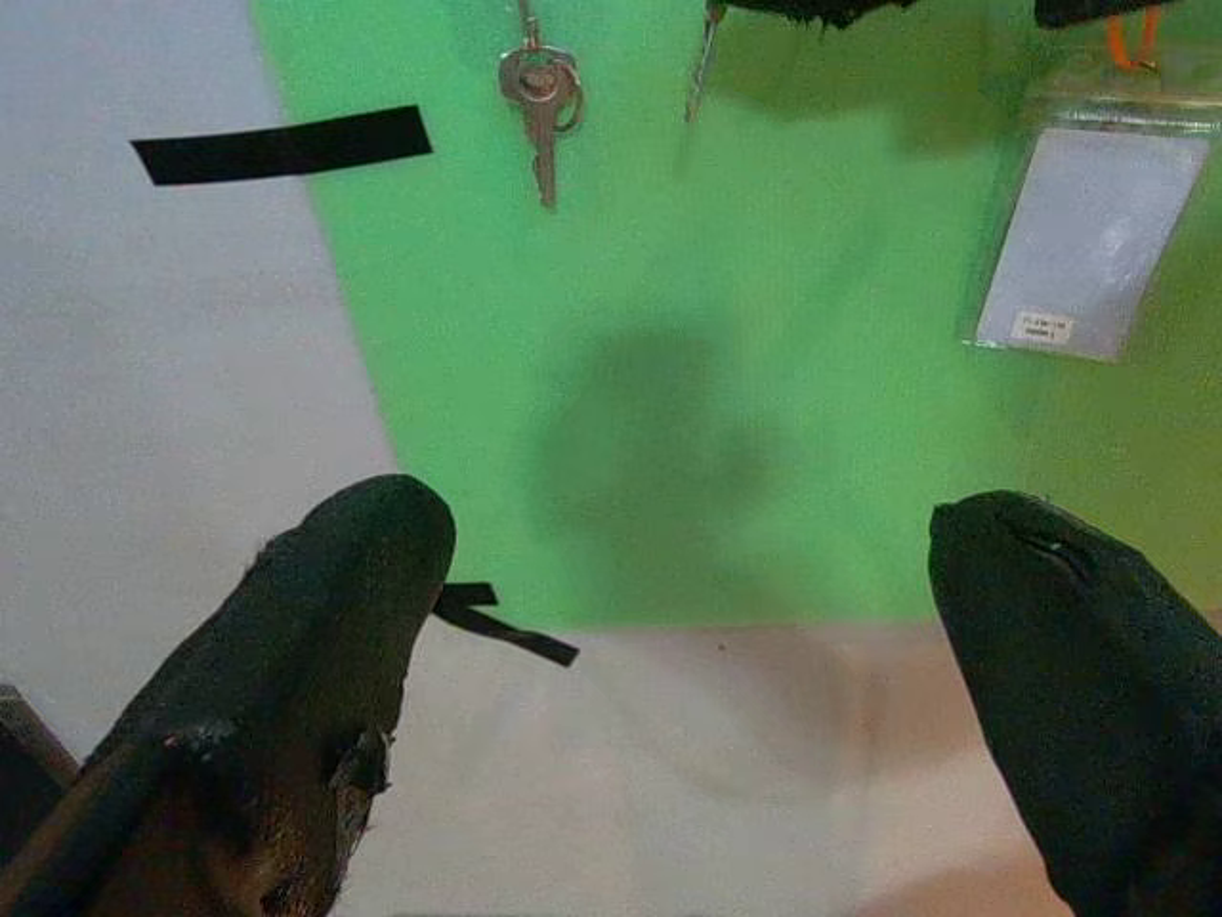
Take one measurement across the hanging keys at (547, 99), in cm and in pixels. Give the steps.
True size ≈ 2.2 cm
Opposite edges: (517, 110), (580, 88)
Size in the image = √((580 − 517)² + (110 − 88)²) = 67 px
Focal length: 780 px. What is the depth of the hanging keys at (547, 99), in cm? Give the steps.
Distance from the camera = focal length × true size ÷ size in the image = 780 × 2.2 ÷ 67 = 25.6 cm
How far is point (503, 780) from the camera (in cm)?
48.3
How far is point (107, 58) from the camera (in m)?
0.260
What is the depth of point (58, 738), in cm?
47.9
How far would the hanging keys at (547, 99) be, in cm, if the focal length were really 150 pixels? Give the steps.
Distance from the camera = focal length × true size ÷ size in the image = 150 × 2.2 ÷ 67 = 4.9 cm
